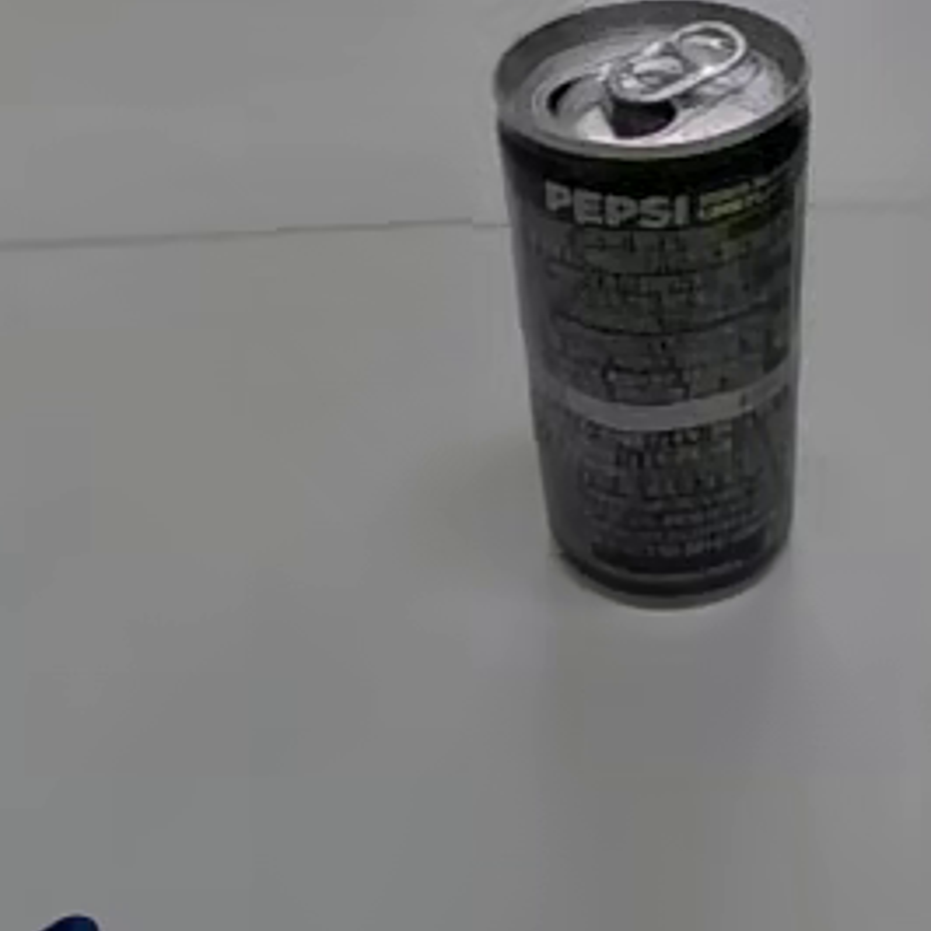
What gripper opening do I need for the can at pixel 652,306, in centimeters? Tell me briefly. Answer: The can at pixel 652,306 measures 5.0 cm across.
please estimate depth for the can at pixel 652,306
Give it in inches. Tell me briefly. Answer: From the lens, the can at pixel 652,306 is about 9.1 in away.
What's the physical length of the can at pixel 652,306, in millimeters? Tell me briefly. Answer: The object referred to as the can at pixel 652,306 is roughly 113 mm long.
